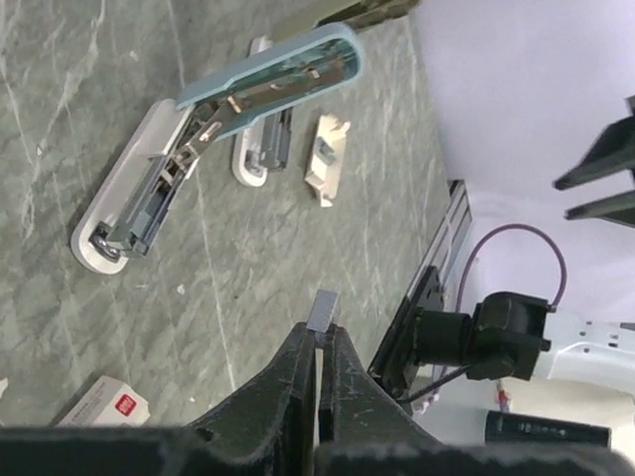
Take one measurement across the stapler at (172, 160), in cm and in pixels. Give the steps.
Real size ≈ 16.8 cm
Edges: (71, 245), (337, 22)
Size in the image = √((337 − 71)² + (245 − 22)²) = 347 px
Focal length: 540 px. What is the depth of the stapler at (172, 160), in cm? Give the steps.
Distance from the camera = focal length × real size / size in the image = 540 × 16.8 / 347 = 26.1 cm
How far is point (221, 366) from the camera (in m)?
0.35
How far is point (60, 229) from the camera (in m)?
0.25
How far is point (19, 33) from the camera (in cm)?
23.4
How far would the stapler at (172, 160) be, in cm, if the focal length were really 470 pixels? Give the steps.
Distance from the camera = focal length × real size / size in the image = 470 × 16.8 / 347 = 22.8 cm
